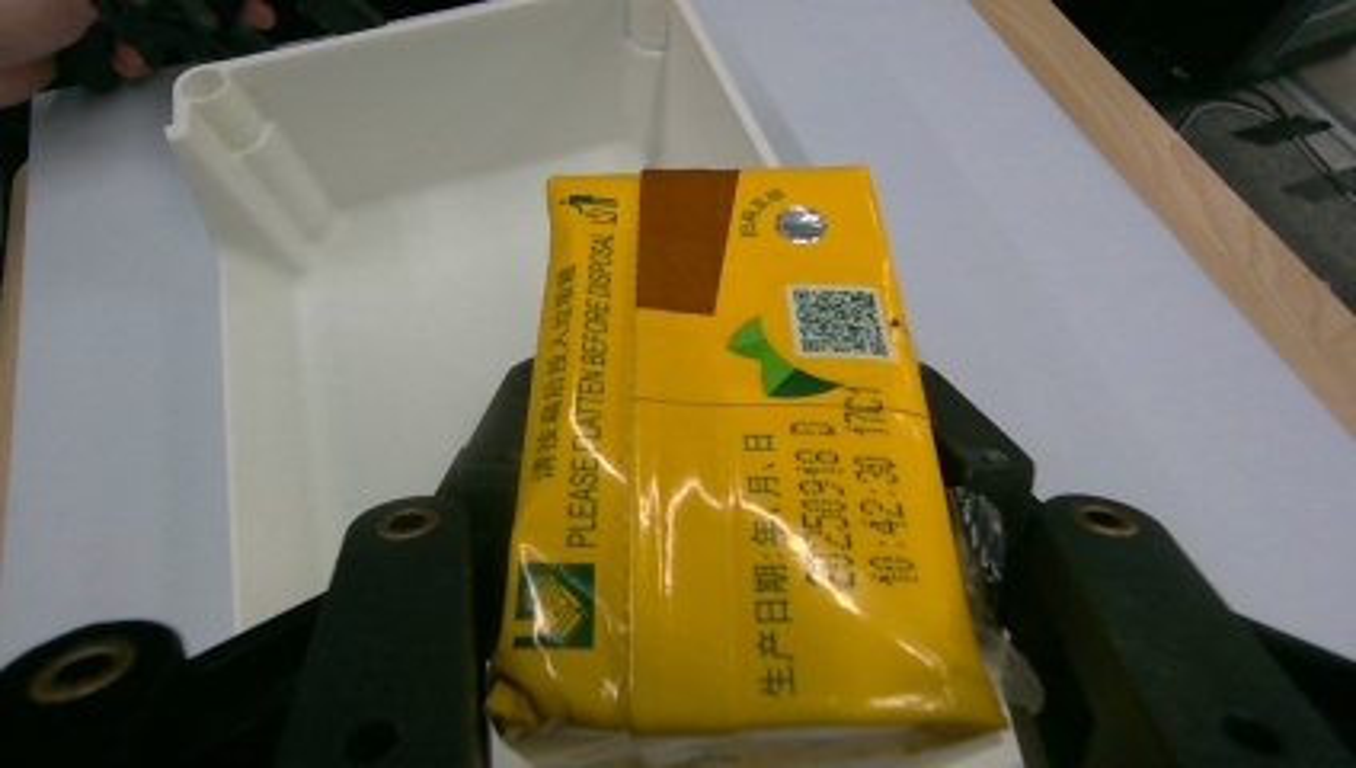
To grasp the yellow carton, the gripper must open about 44 mm.
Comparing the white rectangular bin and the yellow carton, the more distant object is the white rectangular bin.
